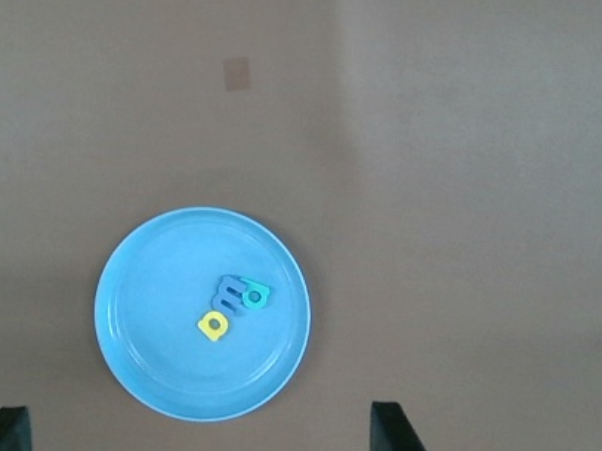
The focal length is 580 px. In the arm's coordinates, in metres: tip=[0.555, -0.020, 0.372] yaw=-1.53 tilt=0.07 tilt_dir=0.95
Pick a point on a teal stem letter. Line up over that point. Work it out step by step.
Teal stem letter: pixel (253, 297)
Going straight down, the gripper lands at: (250, 246)
Offset right in the image ≈ 0.001 m
Offset up in the image ≈ -0.049 m
Image right, in the arm's axes = (cos(yaw), sin(yaw)) = (cos(-1.53), sin(-1.53)) = (0.041, -0.999)
Image up, in the arm's axes = (-sin(yaw), cos(yaw)) = (0.999, 0.041)
Move = offset right × image right + offset up × image up = 0.001 × (0.041, -0.999) + (-0.049) × (0.999, 0.041) = (-0.049, -0.003) m
Target = tip + move = (0.555, -0.020) + (-0.049, -0.003) = (0.506, -0.023) m
Length of the move = √((-0.049)² + (-0.003)²) = 0.049 m
Lined up before moving (within 0.02 m)? 0.049 ≥ 0.02, so no
